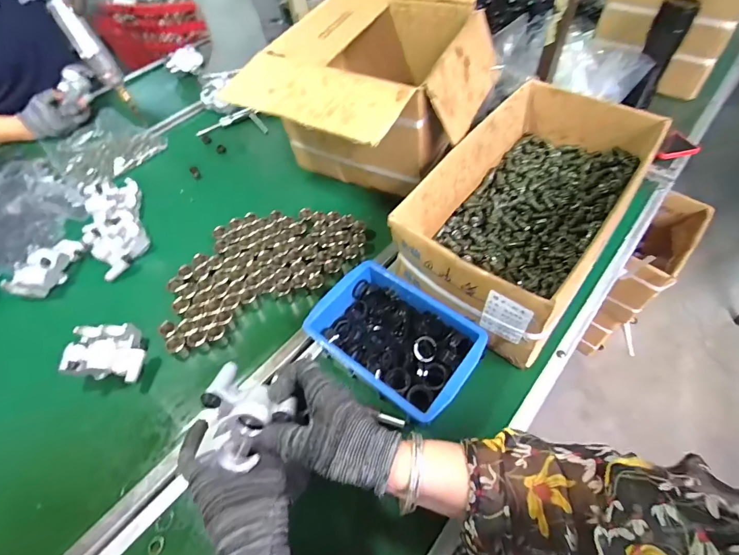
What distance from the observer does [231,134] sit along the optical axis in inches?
33.07

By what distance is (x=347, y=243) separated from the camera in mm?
626

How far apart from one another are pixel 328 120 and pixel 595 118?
1.412ft

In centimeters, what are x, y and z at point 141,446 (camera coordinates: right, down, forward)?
(-27.5, 20.3, 50.2)

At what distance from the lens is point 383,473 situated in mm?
318

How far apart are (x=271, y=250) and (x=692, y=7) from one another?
84.1 centimetres

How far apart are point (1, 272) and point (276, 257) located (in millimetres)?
461

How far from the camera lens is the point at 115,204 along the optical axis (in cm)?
69.3

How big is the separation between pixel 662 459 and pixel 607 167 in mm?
973

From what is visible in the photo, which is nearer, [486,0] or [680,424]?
[486,0]

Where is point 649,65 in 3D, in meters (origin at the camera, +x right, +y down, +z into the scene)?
(0.526, -0.400, 0.706)

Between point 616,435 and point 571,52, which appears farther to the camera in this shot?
point 616,435

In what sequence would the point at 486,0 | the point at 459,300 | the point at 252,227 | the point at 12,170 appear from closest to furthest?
the point at 459,300
the point at 252,227
the point at 12,170
the point at 486,0

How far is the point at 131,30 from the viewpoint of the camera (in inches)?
48.86

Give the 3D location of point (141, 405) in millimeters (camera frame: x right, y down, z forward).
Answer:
(-291, 163, 527)

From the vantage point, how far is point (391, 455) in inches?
12.66

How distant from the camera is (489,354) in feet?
1.724

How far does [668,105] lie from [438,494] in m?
1.023

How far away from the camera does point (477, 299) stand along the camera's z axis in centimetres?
45.6

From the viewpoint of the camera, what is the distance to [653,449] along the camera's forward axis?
1131mm

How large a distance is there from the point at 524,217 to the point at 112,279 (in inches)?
25.92

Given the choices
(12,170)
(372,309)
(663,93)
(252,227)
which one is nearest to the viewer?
(372,309)

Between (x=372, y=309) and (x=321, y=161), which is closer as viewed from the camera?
(x=372, y=309)
